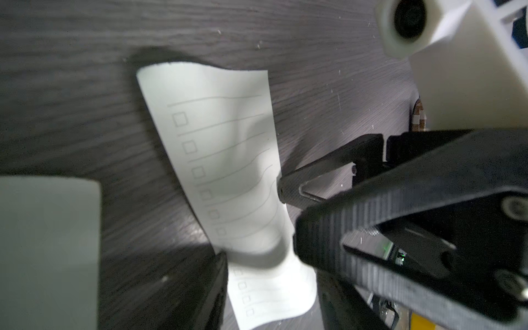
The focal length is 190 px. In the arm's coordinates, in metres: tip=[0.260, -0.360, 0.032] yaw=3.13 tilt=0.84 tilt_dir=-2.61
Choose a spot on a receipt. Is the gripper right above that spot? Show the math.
Receipt: at (209, 106)
Where the gripper would land: (251, 251)
Error right in the picture ~ -0.024 m
Error up in the picture ~ 0.074 m
Picture right, in the arm's axes = (cos(yaw), sin(yaw)) = (cos(3.13), sin(3.13)) = (-1.000, 0.012)
Picture up, in the arm's axes = (-sin(yaw), cos(yaw)) = (-0.012, -1.000)
Move = error right * picture right + error up * picture up = -0.024 * (-1.000, 0.012) + 0.074 * (-0.012, -1.000) = (0.023, -0.074) m
New position = tip + move = (0.260, -0.360) + (0.023, -0.074) = (0.283, -0.434) m
Distance to move = sqrt(0.023**2 + (-0.074)**2) = 0.077 m
Lined up (within 0.02 m)? 0.077 >= 0.02, so no
